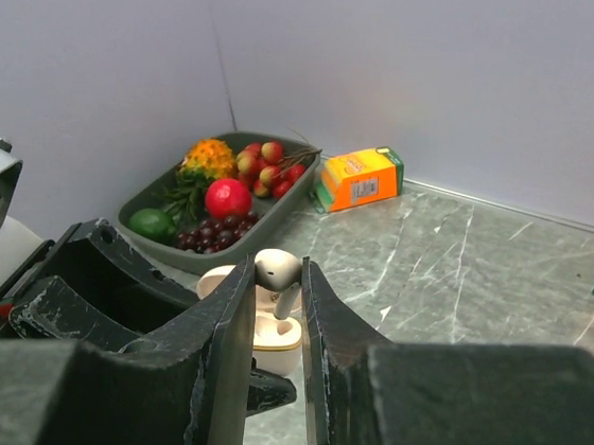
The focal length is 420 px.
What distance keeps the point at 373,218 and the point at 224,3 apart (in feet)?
1.70

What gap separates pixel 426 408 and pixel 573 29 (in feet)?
2.20

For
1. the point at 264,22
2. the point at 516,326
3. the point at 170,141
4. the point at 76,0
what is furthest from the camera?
the point at 170,141

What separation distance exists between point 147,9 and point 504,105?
2.043 ft

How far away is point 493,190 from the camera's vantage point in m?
0.73

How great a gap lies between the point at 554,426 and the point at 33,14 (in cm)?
75.1

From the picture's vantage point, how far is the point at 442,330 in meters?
0.54

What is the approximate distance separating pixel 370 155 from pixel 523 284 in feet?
1.06

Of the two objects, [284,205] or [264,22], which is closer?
[284,205]

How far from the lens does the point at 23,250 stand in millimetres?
186

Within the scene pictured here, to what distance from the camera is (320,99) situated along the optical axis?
0.82 meters

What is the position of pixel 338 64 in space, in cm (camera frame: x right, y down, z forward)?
(7.6, -28.9, 75.7)

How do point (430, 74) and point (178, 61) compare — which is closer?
point (430, 74)

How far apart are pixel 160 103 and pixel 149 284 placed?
690 millimetres

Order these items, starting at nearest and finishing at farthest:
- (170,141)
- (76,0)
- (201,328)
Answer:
(201,328), (76,0), (170,141)

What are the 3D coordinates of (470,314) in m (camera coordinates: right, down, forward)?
(0.229, 0.121, 0.552)

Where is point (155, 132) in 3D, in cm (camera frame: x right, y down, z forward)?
(-28.1, -17.8, 82.1)

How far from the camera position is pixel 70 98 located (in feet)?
2.17

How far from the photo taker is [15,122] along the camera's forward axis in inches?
23.89

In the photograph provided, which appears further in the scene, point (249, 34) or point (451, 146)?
point (249, 34)

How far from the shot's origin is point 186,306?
207 millimetres

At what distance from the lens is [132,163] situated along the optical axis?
79.6cm

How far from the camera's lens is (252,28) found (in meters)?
0.81
